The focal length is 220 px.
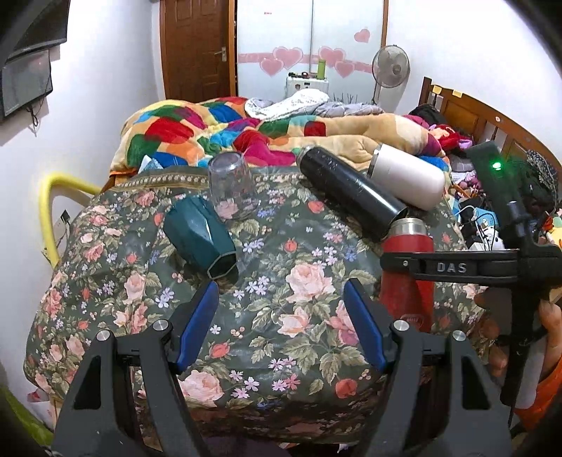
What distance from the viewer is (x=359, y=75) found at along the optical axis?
1.700 metres

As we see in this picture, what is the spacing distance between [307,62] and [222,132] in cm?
152.8

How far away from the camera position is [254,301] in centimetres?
22.8

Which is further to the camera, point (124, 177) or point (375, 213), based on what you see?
point (124, 177)

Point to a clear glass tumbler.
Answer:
[230, 186]

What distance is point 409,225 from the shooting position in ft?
0.640

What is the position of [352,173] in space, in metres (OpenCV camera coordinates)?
(0.103, -0.078, 0.298)

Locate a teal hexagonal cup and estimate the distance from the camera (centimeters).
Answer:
[200,239], 21.7 centimeters

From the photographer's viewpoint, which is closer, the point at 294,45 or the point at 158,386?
the point at 158,386

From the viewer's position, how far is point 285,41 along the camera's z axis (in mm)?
1434

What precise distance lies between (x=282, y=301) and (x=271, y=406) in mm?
117

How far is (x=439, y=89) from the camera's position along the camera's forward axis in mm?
985

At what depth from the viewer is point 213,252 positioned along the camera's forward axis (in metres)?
0.214

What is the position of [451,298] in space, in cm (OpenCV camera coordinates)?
(23.3, 9.9, 21.5)

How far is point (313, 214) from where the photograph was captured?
0.319m

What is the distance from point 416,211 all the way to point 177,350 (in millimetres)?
394

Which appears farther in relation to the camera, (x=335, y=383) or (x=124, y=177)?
(x=124, y=177)

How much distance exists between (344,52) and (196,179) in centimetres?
205.5

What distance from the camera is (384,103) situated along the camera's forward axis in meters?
1.807
